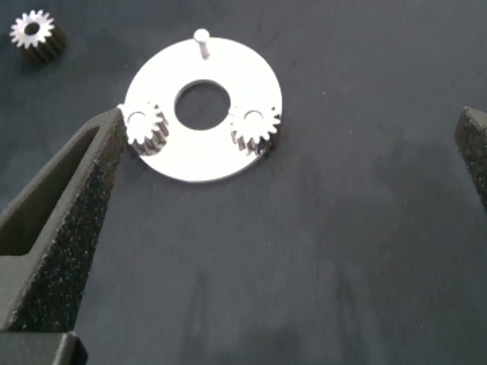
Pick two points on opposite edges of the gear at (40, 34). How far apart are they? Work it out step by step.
Actual size ≈ 3.6 cm
Edges: (22, 50), (53, 24)
Size in the image = √((53 - 22)² + (50 - 24)²) = 40 px
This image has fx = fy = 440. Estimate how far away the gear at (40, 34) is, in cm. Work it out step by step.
Depth = focal length · actual size / size in the image = 440 · 3.6 / 40 = 39.6 cm
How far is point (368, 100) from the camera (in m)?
0.38
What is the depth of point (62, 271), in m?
0.08
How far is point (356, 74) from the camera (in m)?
0.39
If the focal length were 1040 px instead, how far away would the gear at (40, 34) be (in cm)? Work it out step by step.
Depth = focal length · actual size / size in the image = 1040 · 3.6 / 40 = 93.6 cm
